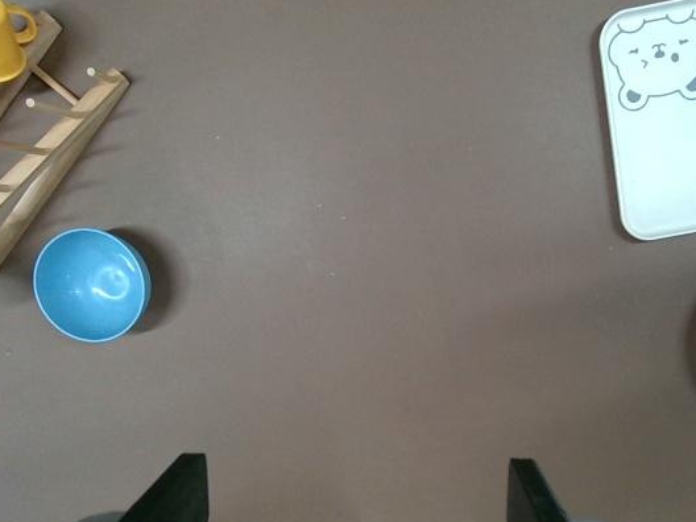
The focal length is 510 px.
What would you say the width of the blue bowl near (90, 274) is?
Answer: ~131 mm
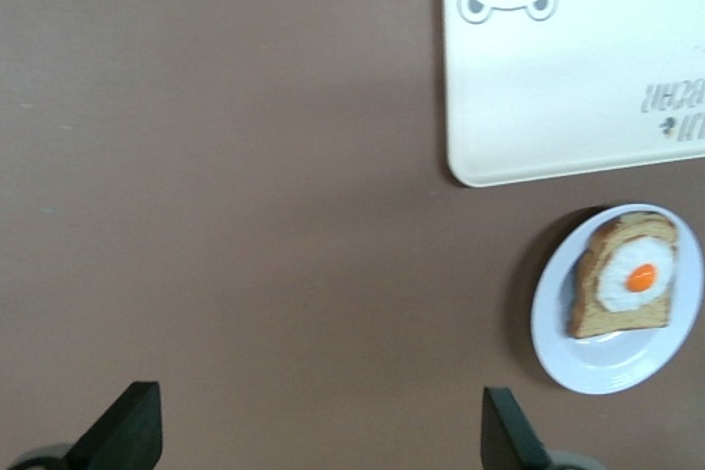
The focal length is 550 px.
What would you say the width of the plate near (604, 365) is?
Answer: ~217 mm
